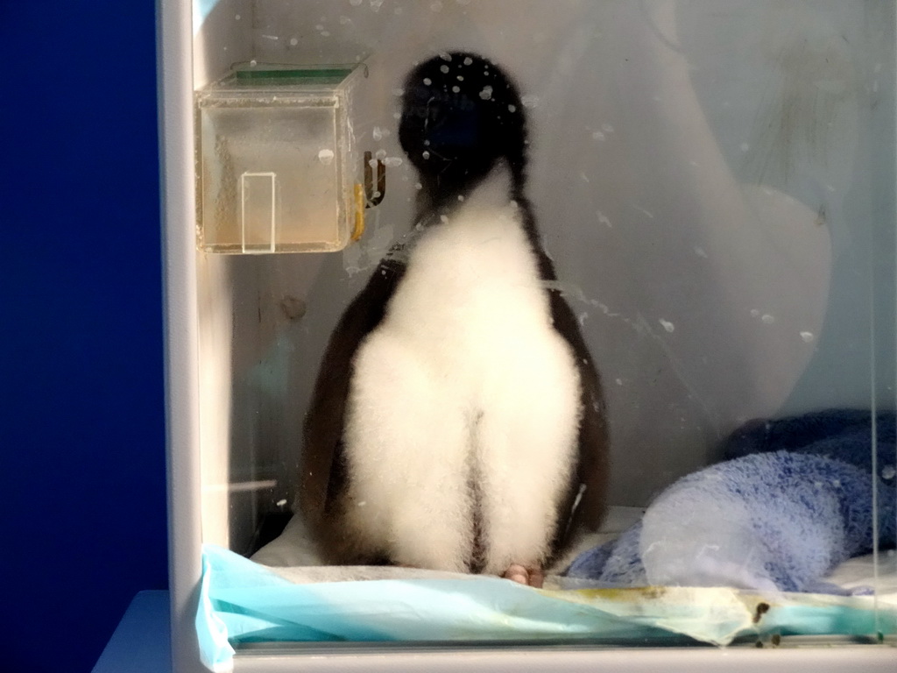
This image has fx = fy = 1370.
How much is the width of the acrylic container seen at (277, 160)?
A. 10 centimetres
B. 17 centimetres
A

How much is the width of the penguin chick?
A. 11 centimetres
B. 7 centimetres
C. 19 centimetres
D. 4 centimetres
C

How far away from the viewer does the penguin chick sit?
A. 379 centimetres
B. 46 centimetres
C. 188 centimetres
D. 93 centimetres
D

What distance is there between the acrylic container seen at (277, 160) and the penguin chick seen at (457, 364)?
A. 18 centimetres
B. 10 centimetres
C. 3 centimetres
D. 6 centimetres
A

So how long's the penguin chick?
A. 35 centimetres
B. 64 centimetres
C. 209 centimetres
D. 115 centimetres
A

Estimate depth: the acrylic container seen at (277, 160).
A. 89 centimetres
B. 171 centimetres
C. 24 centimetres
D. 46 centimetres
A

